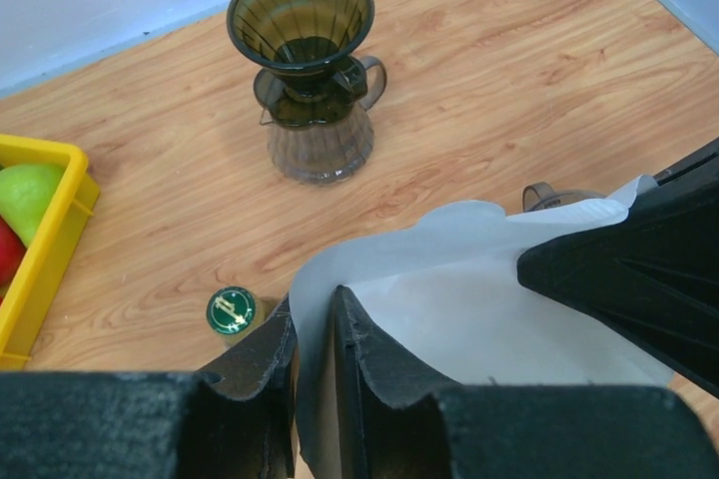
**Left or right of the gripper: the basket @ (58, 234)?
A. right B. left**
B

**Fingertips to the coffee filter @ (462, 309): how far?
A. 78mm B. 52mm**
B

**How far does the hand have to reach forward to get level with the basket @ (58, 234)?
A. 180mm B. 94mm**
A

